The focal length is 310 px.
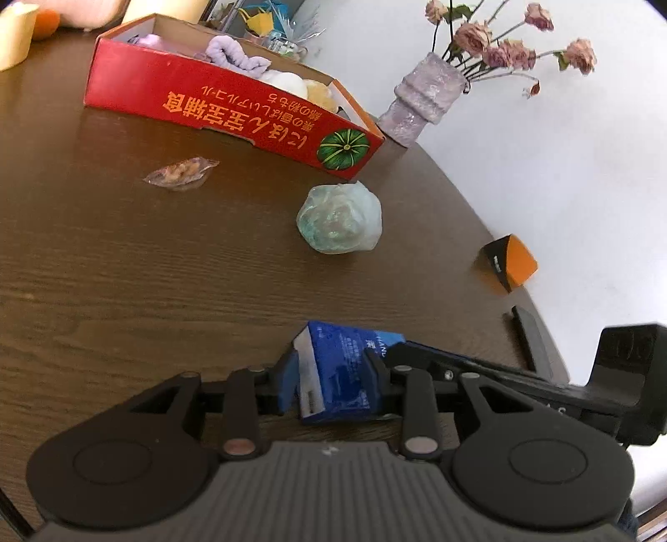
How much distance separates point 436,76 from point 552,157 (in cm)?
32.8

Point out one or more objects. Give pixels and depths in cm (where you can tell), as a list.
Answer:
- lilac cloth [237, 56]: 32.8 cm
- blue tissue pack [339, 369]: 14.7 cm
- purple vase [421, 102]: 60.5 cm
- orange-black block [510, 262]: 54.6 cm
- small clear snack wrapper [181, 173]
- red cardboard box [216, 112]: 25.0 cm

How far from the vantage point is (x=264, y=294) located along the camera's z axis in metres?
0.193

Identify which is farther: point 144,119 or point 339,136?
point 339,136

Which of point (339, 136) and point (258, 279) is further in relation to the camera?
point (339, 136)

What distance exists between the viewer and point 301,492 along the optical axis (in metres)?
0.046

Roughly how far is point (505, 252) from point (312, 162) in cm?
40.3

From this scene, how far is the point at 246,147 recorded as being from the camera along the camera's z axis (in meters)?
0.288

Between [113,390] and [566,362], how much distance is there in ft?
2.351

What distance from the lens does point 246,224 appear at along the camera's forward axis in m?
0.222

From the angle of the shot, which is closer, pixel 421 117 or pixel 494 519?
pixel 494 519

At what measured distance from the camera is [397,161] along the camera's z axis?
569 mm

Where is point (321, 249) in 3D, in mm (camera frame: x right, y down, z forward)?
(-8, -23, 246)

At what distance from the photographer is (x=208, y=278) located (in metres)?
0.175

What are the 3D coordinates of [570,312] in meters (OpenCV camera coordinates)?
(0.498, 0.070, 0.507)

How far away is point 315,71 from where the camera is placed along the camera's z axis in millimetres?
427

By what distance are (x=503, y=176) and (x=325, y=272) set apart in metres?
0.654

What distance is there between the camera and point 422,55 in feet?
3.029
